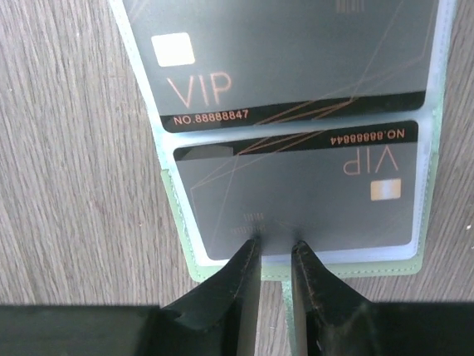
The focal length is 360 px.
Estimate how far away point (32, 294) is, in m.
0.177
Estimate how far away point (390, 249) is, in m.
0.151
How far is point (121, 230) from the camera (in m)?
0.156
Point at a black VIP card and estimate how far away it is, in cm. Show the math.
Position in the image: (313, 186)
Edge pixels: (191, 207), (415, 181)
Apparent span = sqrt((415 - 191)^2 + (207 - 181)^2) = 226 px
Real span: about 8.6 cm
Depth = focal length * real span / apparent span = 360 * 8.6 / 226 = 13.7 cm
